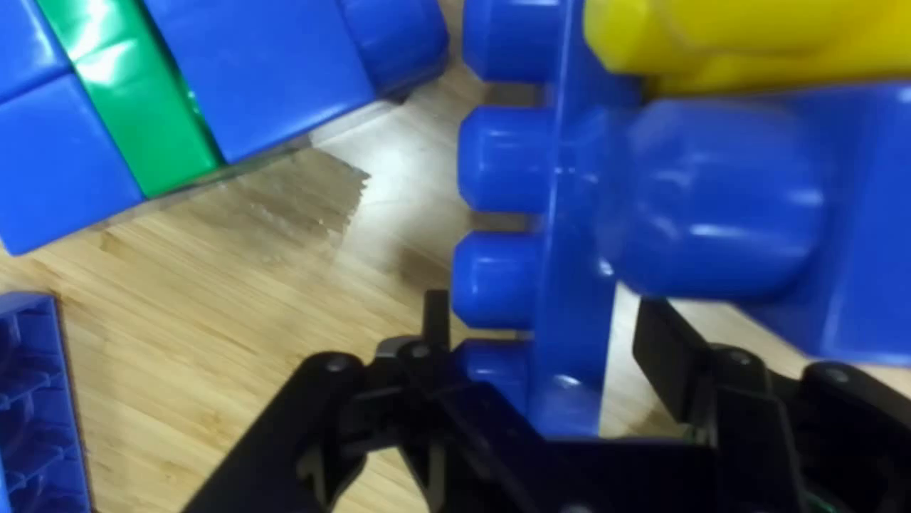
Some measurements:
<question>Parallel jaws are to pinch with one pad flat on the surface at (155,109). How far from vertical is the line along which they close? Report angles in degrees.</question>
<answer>5</answer>
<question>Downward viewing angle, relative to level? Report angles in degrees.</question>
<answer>74</answer>
